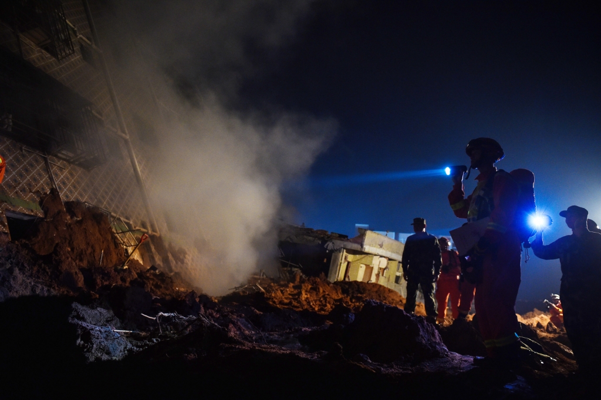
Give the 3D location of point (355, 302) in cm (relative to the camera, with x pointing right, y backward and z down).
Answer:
(143, -752, 264)

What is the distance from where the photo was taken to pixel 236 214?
31.7 feet

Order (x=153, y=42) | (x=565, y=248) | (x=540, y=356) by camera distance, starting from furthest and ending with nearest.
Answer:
(x=153, y=42) → (x=565, y=248) → (x=540, y=356)

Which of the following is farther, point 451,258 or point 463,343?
point 451,258

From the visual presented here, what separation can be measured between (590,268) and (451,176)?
1.62 meters

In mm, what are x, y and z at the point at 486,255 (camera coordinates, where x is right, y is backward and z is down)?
(1596, -2490, 472)

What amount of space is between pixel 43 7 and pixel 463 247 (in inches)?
307

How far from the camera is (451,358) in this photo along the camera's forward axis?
2.38 meters

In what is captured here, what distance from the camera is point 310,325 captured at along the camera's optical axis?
14.1ft

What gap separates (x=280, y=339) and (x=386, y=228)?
44.3 m

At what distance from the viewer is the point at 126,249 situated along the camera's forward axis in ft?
17.8

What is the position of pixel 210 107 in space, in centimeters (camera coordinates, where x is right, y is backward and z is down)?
(-308, -1000, -317)

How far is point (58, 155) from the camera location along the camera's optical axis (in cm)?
490

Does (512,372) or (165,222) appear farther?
(165,222)

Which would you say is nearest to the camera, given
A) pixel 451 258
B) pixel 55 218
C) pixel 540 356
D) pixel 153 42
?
pixel 540 356

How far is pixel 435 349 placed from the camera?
250cm

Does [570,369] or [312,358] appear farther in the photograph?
[570,369]

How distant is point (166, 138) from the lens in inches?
335

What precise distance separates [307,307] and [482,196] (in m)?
4.32

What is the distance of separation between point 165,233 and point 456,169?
619 cm

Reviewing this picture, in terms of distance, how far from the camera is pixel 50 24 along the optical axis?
5281 mm

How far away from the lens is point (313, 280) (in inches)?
342

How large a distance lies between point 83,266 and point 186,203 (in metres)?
4.13
